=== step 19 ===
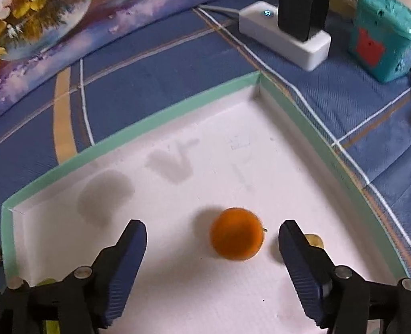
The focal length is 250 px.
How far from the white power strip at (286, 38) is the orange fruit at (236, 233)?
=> It's about 214 millimeters.
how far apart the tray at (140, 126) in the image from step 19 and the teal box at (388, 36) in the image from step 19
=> Estimated: 265 millimeters.
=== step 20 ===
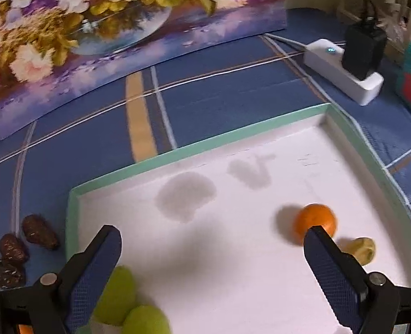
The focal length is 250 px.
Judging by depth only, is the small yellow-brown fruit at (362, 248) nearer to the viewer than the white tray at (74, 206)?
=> yes
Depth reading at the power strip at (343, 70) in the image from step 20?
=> Roughly 265 millimeters from the viewpoint.
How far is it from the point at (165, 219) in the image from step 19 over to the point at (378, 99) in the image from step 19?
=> Roughly 248 millimeters in a straight line.
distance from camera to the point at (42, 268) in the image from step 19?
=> About 183 millimeters from the camera.
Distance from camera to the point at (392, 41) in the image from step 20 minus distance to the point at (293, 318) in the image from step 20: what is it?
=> 167 millimeters.
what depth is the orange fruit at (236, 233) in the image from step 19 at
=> I'd say 151 millimeters.
